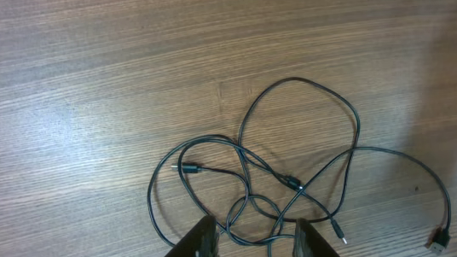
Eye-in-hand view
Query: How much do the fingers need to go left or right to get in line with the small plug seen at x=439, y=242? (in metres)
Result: Probably 0.234 metres to the right.
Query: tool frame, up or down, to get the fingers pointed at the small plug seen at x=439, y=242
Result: You'd move down.
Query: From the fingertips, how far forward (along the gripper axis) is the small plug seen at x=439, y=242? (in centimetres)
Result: The small plug seen at x=439, y=242 is 18.5 centimetres ahead.
